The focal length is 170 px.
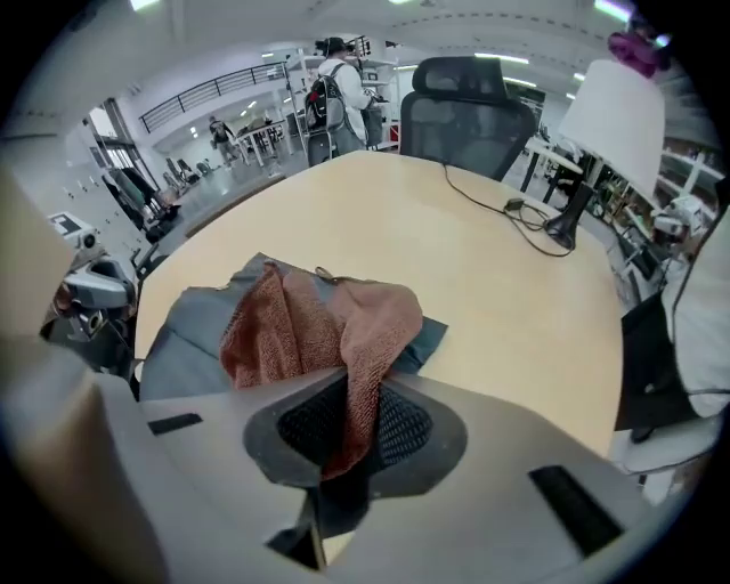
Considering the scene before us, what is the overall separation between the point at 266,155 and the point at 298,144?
0.82 meters

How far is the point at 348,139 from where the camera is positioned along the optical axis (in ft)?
3.58

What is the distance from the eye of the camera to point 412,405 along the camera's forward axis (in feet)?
0.21

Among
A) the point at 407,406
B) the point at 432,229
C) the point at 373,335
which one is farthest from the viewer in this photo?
the point at 432,229

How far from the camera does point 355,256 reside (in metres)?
0.25

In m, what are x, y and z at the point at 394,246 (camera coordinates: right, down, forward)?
(0.048, -0.062, 0.258)

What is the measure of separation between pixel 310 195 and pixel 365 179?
0.518 feet

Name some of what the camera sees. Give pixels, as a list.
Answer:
- cloth (308, 331)
- backpack (194, 354)

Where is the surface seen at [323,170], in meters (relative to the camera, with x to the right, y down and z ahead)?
(-0.139, -0.414, 0.533)

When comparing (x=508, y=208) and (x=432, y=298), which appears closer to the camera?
(x=432, y=298)

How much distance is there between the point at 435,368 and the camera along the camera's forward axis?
0.496 ft

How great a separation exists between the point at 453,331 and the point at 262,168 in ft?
14.12

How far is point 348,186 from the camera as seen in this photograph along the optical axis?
41.6 cm

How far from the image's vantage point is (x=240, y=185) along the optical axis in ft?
8.30

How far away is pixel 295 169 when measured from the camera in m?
2.58

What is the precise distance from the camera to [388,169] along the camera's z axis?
1.561ft

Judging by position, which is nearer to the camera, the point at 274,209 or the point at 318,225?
the point at 318,225

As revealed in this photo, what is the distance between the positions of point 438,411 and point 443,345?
0.403 ft
